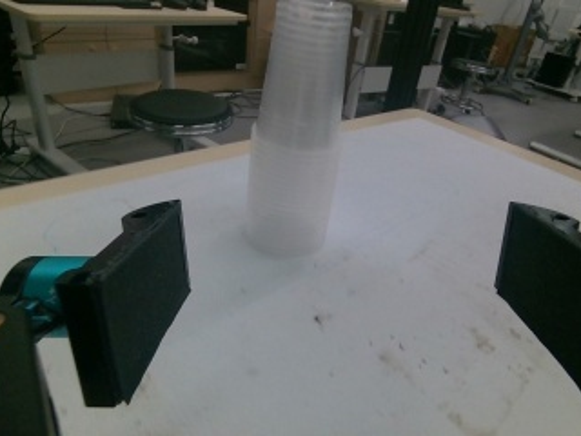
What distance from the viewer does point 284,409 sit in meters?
0.216

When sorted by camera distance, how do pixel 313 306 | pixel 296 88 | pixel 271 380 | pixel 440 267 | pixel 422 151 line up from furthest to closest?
pixel 422 151, pixel 440 267, pixel 313 306, pixel 296 88, pixel 271 380

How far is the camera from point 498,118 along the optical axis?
2992mm

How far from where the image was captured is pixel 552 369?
10.10 inches

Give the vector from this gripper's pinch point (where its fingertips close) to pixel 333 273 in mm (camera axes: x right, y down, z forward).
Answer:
(20, 37, 202)

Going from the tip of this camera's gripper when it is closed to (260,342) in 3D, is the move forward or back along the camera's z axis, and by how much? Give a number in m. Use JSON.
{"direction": "forward", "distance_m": 0.139}

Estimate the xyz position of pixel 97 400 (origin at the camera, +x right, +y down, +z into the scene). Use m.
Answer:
(-0.034, 0.032, 0.071)

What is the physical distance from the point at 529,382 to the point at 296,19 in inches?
10.72

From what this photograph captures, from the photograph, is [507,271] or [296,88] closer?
[507,271]

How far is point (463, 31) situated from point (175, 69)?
8.486 ft

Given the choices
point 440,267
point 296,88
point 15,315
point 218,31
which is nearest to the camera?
point 15,315

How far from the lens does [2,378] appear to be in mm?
52

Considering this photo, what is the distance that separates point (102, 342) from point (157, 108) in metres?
1.202

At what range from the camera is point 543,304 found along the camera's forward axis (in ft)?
0.277

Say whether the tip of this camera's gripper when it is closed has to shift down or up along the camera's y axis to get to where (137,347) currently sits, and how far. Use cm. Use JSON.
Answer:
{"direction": "down", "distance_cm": 1.8}

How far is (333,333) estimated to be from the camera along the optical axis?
26.4cm

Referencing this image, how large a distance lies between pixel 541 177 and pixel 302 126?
0.435m

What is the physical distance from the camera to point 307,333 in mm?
262

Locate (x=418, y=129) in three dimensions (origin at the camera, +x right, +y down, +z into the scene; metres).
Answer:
(0.210, -0.144, 0.636)

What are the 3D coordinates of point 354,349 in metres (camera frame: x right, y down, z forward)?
(0.042, 0.086, 0.254)

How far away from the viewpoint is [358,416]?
0.216m

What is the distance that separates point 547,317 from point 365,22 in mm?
2312

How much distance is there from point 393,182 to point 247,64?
257.2 centimetres

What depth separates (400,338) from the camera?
26.6cm

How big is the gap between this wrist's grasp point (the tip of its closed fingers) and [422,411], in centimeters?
16.3

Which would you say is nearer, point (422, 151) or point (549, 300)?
point (549, 300)

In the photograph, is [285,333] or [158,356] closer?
[158,356]
